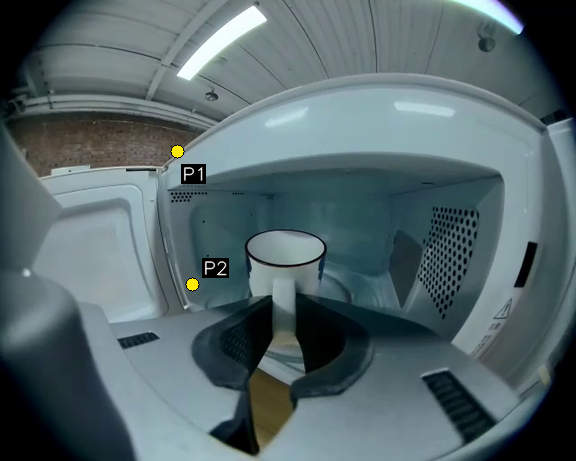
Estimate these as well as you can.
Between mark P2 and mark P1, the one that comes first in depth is mark P2.
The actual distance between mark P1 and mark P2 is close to 120.5 in.
